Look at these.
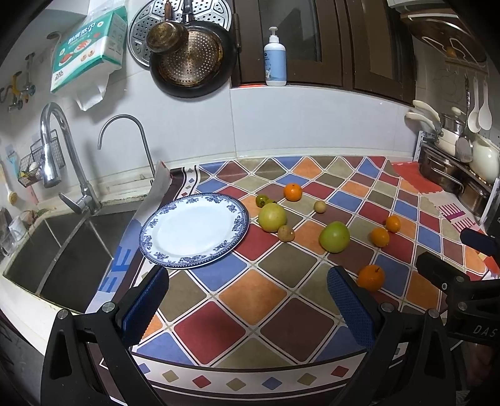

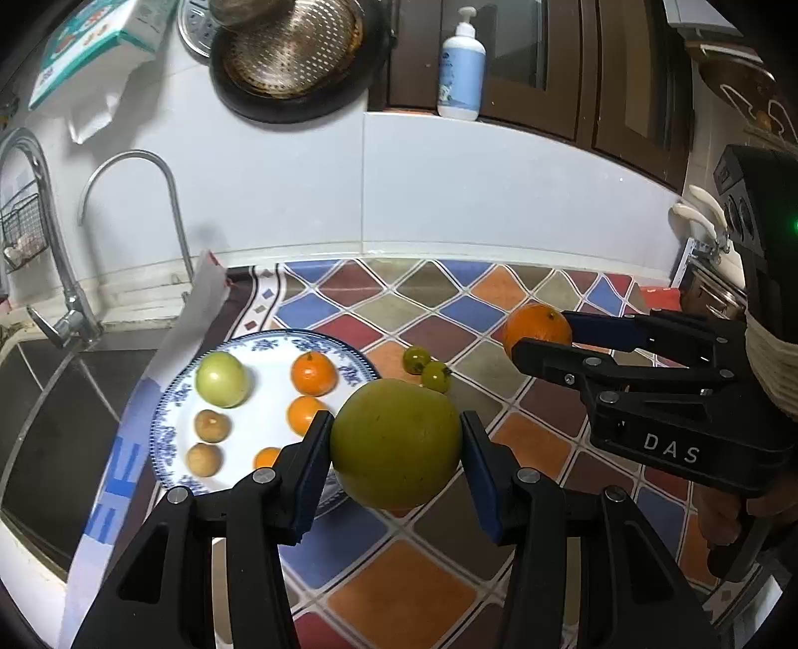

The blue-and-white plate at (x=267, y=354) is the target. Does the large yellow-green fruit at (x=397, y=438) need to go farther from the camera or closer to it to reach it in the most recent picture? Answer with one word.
Farther.
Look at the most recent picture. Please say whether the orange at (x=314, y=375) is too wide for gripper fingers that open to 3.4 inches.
Nope.
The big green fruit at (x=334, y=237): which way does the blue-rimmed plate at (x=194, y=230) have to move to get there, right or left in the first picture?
Right.
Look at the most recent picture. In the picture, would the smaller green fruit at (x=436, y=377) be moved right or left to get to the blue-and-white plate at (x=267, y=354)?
Left.
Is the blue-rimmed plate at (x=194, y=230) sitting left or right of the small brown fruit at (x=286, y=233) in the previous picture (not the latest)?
Left.
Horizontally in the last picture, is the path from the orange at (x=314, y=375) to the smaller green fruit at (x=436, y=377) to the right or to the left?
Right.
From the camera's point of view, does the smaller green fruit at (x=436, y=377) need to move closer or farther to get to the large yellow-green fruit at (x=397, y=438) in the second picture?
Closer.
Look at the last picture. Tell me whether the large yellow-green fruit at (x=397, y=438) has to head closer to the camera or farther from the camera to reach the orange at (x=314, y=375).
Farther.
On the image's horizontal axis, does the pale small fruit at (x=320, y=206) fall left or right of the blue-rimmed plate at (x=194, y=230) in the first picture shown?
Right.
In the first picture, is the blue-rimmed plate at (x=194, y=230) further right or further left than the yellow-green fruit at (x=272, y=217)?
Left.
